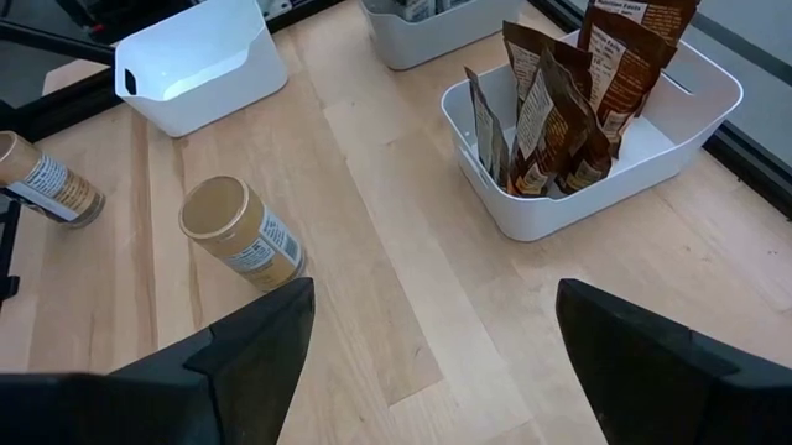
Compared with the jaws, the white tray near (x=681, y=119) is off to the right.
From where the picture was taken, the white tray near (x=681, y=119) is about 342 millimetres away.
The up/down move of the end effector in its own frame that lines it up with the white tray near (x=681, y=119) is 21 millimetres up.
